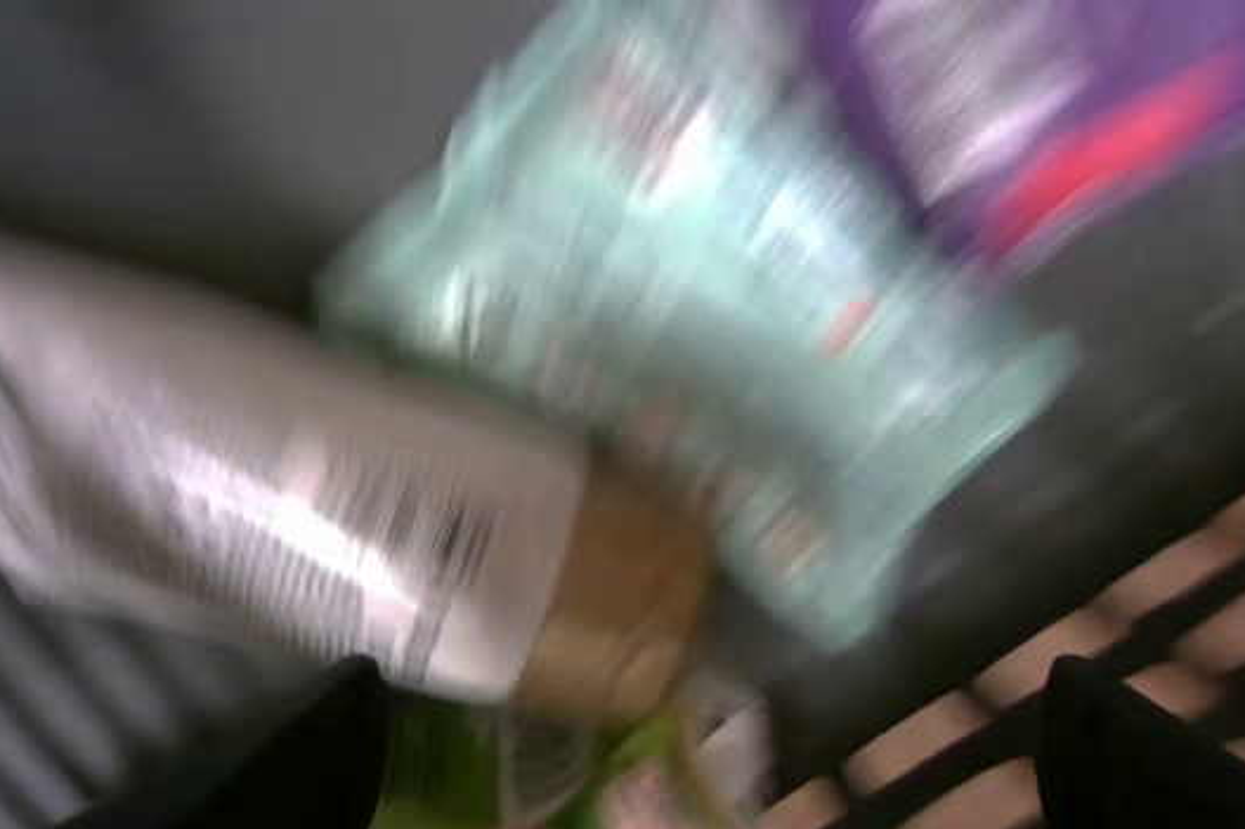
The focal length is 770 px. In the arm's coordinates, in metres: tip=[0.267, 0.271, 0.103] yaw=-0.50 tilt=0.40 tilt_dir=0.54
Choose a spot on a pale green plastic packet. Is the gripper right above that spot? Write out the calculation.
Pale green plastic packet: pixel (620, 310)
Spot straight below the gripper: (643, 587)
Offset right in the image ≈ -0.001 m
Offset up in the image ≈ 0.051 m
Image right, in the arm's axes = (cos(yaw), sin(yaw)) = (cos(-0.50), sin(-0.50)) = (0.878, -0.479)
Image up, in the arm's axes = (-sin(yaw), cos(yaw)) = (0.479, 0.878)
Move = offset right × image right + offset up × image up = -0.001 × (0.878, -0.479) + 0.051 × (0.479, 0.878) = (0.024, 0.045) m
Target = tip + move = (0.267, 0.271) + (0.024, 0.045) = (0.291, 0.316) m
Length of the move = √(0.024² + 0.045²) = 0.051 m
Lined up (within 0.02 m)? 0.051 ≥ 0.02, so no
